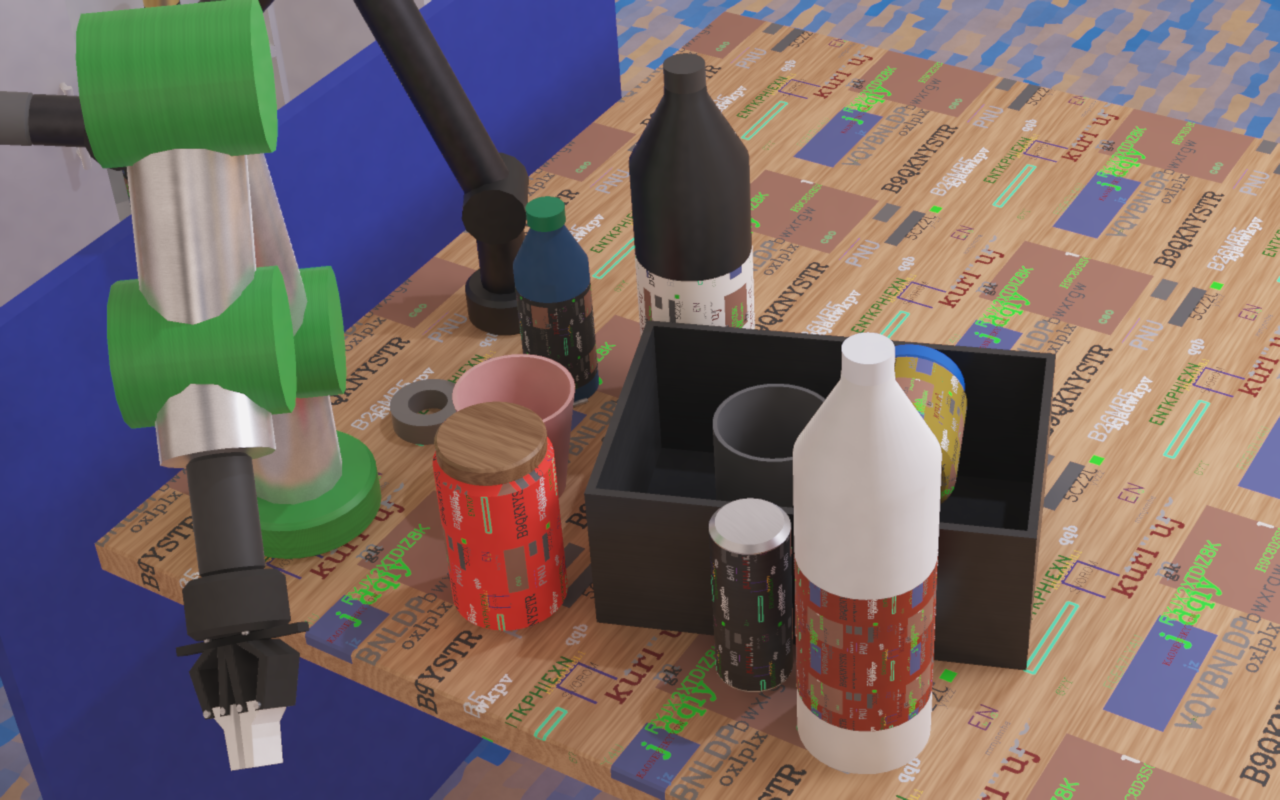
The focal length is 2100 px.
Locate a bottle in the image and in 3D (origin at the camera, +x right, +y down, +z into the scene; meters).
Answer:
(556, 295), at (-0.064, -0.080, 1.617)

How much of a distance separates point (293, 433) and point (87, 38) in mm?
396

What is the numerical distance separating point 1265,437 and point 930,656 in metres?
0.42

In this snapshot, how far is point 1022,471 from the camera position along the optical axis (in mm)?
1568

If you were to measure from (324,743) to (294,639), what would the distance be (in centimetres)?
74.4

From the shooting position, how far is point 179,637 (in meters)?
1.95

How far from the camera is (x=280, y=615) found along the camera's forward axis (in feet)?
4.17

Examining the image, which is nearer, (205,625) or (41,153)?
(205,625)

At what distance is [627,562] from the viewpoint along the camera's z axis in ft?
4.73

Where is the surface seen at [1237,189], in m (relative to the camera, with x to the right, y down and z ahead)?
(0.533, -0.188, 1.875)

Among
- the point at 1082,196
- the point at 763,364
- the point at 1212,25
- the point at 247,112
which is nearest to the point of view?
the point at 247,112

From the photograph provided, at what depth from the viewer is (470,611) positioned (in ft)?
4.85

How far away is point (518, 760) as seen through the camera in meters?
2.49

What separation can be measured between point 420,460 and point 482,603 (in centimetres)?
20.9

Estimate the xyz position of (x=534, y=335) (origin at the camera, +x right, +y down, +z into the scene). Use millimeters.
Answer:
(-83, -50, 1646)

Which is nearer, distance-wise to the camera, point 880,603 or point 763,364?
point 880,603

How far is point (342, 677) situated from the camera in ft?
7.26

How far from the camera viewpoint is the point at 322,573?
1.54 meters
